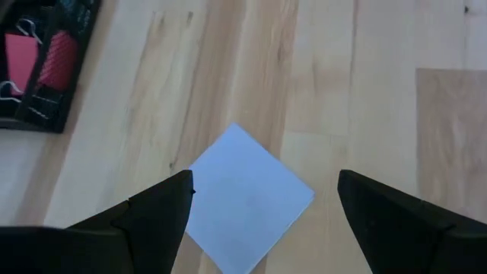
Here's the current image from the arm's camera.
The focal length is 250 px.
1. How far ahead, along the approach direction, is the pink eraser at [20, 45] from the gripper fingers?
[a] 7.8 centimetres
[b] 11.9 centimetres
b
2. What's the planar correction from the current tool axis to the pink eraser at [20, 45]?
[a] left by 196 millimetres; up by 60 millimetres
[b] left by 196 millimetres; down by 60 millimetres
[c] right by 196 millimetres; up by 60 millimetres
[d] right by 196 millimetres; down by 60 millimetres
a
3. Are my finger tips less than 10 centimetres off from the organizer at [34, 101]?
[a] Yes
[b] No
b
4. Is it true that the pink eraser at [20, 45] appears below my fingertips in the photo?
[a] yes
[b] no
b
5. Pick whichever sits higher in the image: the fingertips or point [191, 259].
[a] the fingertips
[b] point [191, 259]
a
